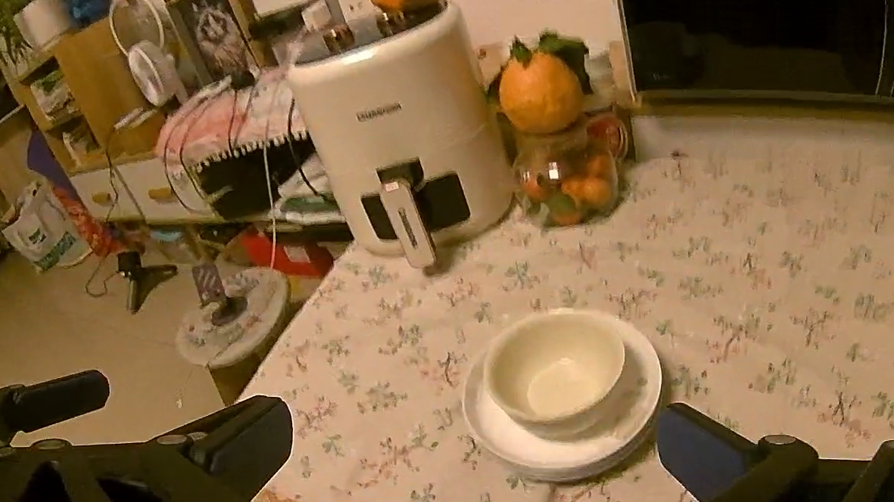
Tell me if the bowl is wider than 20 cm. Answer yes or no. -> no
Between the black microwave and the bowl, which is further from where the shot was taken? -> the black microwave
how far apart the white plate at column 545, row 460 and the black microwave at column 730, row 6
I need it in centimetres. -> 55.6 cm
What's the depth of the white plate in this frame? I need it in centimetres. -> 44.9 cm
